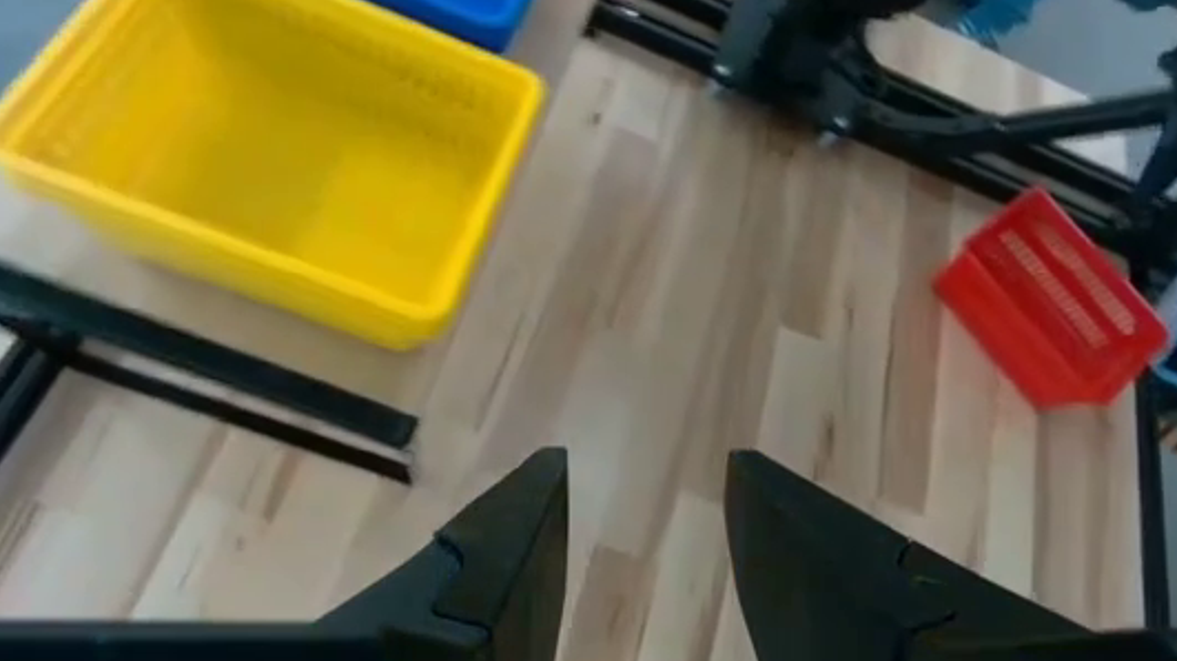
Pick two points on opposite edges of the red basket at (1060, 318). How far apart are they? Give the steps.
Actual size: about 12.2 cm
Edge pixels: (993, 359), (1107, 261)
Size in the image = sqrt((1107 - 993)^2 + (359 - 261)^2) = 150 px
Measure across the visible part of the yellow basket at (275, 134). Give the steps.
Actual size: about 15.8 cm
Edge pixels: (49, 44), (489, 227)
Size in the image = sqrt((489 - 49)^2 + (227 - 44)^2) = 477 px
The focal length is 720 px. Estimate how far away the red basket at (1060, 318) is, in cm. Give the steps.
Depth = focal length * actual size / size in the image = 720 * 12.2 / 150 = 58.6 cm
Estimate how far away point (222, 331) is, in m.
0.29
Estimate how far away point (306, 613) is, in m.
0.39
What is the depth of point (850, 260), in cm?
57.2
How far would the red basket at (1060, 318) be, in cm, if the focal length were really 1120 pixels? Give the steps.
Depth = focal length * actual size / size in the image = 1120 * 12.2 / 150 = 91.1 cm
